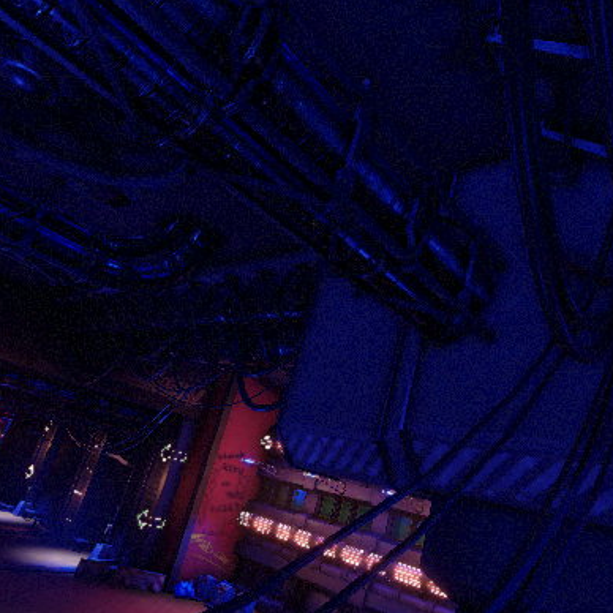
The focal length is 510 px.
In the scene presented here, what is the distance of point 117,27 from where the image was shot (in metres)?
3.91

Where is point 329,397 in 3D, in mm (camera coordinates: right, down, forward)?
(527, 1932, 10414)

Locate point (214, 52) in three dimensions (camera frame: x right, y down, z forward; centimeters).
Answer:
(-67, -193, 420)

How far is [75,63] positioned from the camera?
4.16 meters

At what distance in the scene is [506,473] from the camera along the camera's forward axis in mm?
6188

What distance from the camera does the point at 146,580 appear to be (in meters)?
26.5

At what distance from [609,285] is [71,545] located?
3667cm

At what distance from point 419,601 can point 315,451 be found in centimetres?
1579

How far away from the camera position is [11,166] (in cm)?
1380

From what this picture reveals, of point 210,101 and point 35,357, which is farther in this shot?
point 35,357

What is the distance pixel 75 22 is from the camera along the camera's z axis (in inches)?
148

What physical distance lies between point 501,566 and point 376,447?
3372mm

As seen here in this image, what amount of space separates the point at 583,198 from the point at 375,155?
3459 mm

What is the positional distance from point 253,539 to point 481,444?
27098 mm

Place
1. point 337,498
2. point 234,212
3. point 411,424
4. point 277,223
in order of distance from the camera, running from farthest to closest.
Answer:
point 337,498 > point 234,212 > point 411,424 > point 277,223

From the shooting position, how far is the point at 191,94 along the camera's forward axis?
4.27 m

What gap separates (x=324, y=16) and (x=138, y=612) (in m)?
24.9

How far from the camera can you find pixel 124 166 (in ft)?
34.0

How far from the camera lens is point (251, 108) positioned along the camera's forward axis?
4.04 m

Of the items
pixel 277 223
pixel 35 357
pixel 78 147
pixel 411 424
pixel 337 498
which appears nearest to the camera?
pixel 277 223

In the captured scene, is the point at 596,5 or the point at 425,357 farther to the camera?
the point at 425,357

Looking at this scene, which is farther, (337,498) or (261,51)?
(337,498)

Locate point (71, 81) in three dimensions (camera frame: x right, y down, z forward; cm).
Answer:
(-330, -319, 807)
